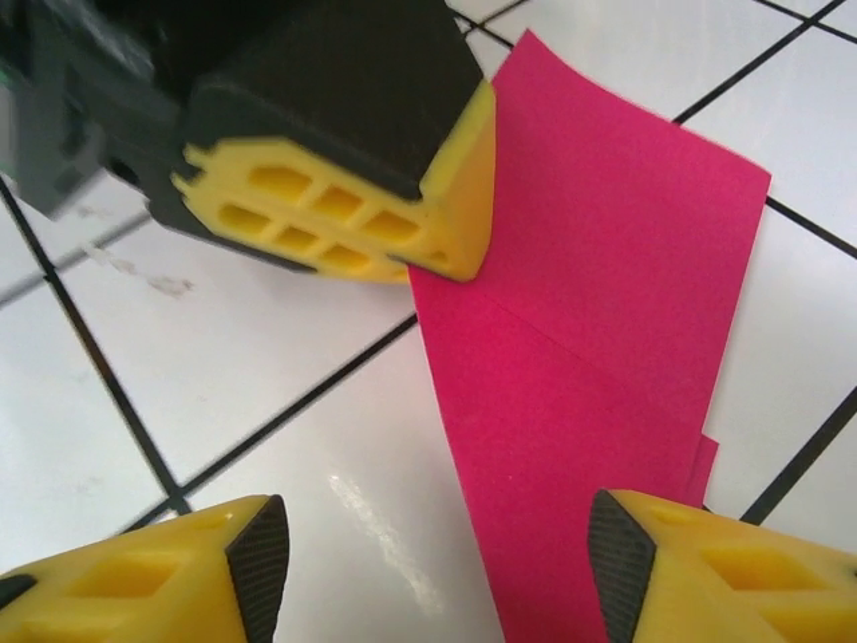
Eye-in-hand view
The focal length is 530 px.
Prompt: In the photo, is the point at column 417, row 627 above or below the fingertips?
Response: Below

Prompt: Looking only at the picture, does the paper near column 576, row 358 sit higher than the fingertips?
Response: Yes

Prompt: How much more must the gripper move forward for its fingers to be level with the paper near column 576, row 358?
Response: 6.1 centimetres

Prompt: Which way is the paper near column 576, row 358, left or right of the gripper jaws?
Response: Right

